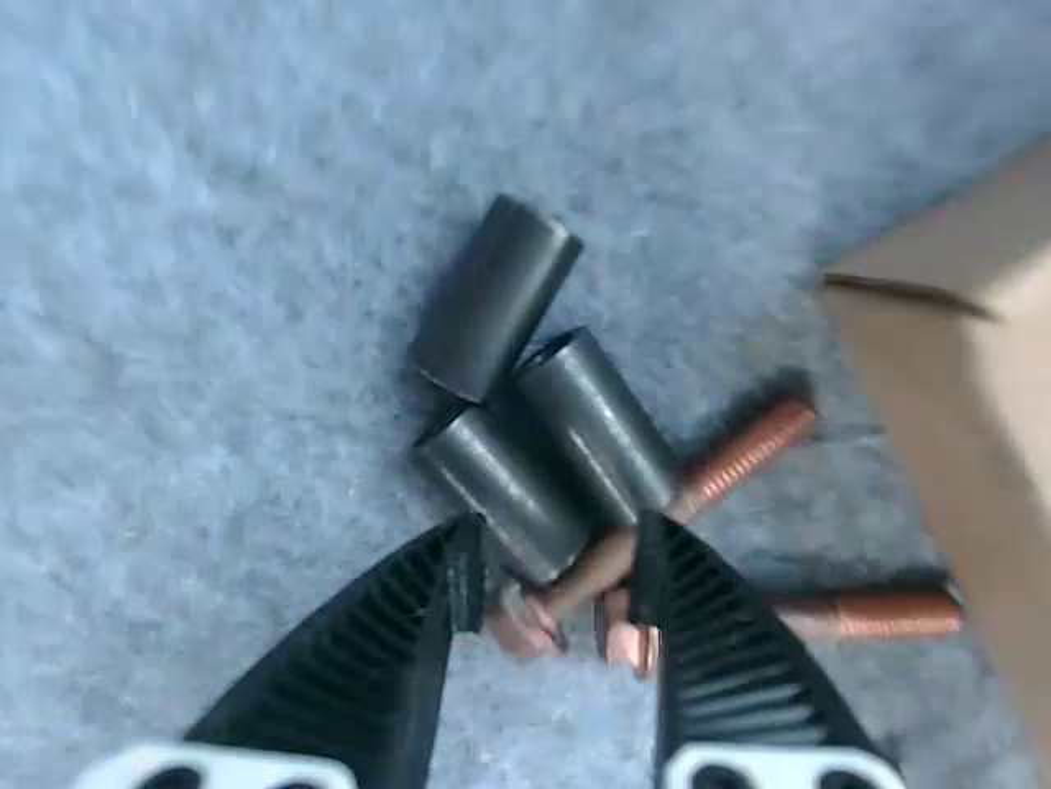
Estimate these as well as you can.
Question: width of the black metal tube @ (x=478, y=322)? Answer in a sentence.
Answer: A grasp on the black metal tube @ (x=478, y=322) requires a jaw opening of about 1.8 cm.

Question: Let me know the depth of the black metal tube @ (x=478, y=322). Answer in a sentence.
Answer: Seen from the camera, the black metal tube @ (x=478, y=322) lies at a depth of 12.5 cm.

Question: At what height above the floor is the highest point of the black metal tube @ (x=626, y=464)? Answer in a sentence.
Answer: The top of the black metal tube @ (x=626, y=464) is 1.5 cm above the floor.

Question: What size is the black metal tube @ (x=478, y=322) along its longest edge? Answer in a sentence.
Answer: The object referred to as the black metal tube @ (x=478, y=322) is roughly 3.3 cm long.

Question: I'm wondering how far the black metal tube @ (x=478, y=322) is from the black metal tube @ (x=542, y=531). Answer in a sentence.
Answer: The Euclidean distance from the black metal tube @ (x=542, y=531) to the black metal tube @ (x=478, y=322) measures 3.9 cm.

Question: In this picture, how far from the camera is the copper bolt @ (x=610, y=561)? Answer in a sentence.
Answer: From the viewpoint of this photo, the copper bolt @ (x=610, y=561) is 13.7 cm away.

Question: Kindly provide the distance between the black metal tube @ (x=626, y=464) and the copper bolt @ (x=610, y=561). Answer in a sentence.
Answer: A straight line from the black metal tube @ (x=626, y=464) to the copper bolt @ (x=610, y=561) would be 1.9 cm long.

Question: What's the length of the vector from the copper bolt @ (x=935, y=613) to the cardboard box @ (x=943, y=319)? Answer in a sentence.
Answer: The copper bolt @ (x=935, y=613) and the cardboard box @ (x=943, y=319) are 7.8 cm apart.

